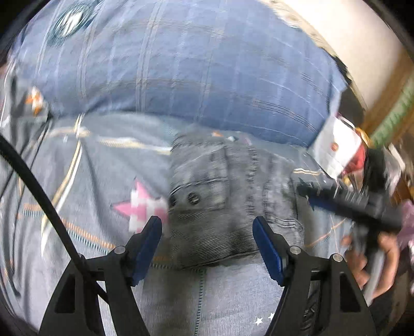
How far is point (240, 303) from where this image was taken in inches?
6.38

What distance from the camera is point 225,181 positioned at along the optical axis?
7.91 inches

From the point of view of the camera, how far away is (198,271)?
6.94 inches

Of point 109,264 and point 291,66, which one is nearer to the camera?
point 109,264

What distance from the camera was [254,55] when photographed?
32.7 centimetres

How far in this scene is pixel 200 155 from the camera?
0.714 ft

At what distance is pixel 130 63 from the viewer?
26.1 centimetres

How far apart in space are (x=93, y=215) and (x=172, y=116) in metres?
0.312

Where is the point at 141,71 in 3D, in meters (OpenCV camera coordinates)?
(-0.147, -0.242, 0.282)

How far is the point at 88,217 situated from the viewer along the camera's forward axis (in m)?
0.161

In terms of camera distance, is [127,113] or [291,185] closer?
[291,185]

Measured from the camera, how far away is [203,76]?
1.103 feet

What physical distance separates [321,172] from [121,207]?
0.606m

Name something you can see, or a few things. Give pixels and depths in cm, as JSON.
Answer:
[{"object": "blue pillow", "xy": [181, 65], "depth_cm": 30.2}, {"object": "grey pants", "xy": [233, 196], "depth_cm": 19.3}]

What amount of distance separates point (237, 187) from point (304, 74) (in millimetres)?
510

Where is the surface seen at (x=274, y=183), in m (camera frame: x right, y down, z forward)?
(0.108, 0.011, 0.234)

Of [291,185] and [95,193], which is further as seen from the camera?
[291,185]

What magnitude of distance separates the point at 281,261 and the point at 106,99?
0.431 meters
